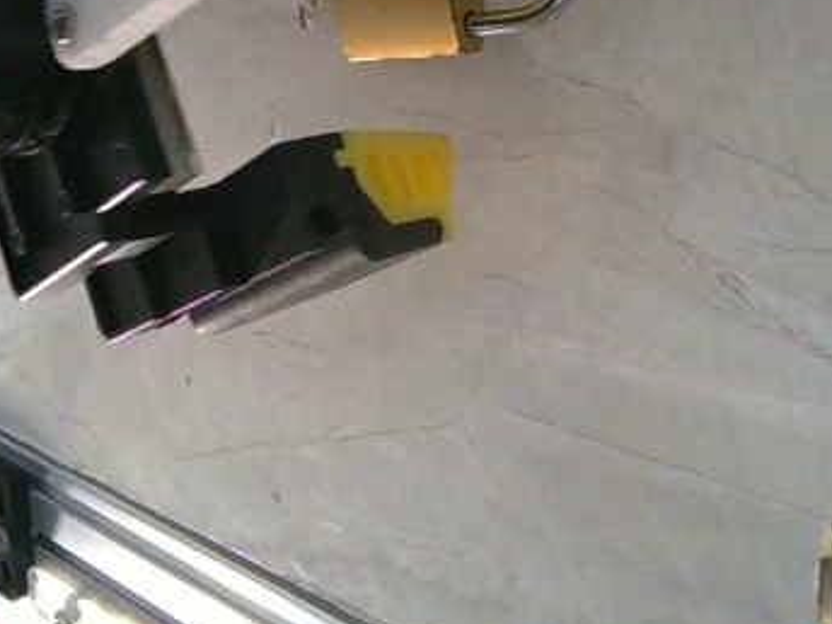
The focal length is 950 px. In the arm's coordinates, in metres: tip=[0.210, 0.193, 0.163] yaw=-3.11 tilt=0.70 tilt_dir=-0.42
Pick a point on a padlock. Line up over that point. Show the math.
Padlock: pixel (424, 10)
Spot straight below the gripper: (782, 251)
Error right in the image ≈ -0.083 m
Error up in the image ≈ 0.056 m
Image right, in the arm's axes = (cos(yaw), sin(yaw)) = (cos(-3.11), sin(-3.11)) = (-1.000, -0.032)
Image up, in the arm's axes = (-sin(yaw), cos(yaw)) = (0.032, -1.000)
Move = error right × image right + error up × image up = -0.083 × (-1.000, -0.032) + 0.056 × (0.032, -1.000) = (0.085, -0.053) m
Target = tip + move = (0.210, 0.193) + (0.085, -0.053) = (0.295, 0.140) m
Length of the move = √(0.085² + (-0.053)²) = 0.100 m
Lined up before the move (within 0.02 m)? 0.100 ≥ 0.02, so no
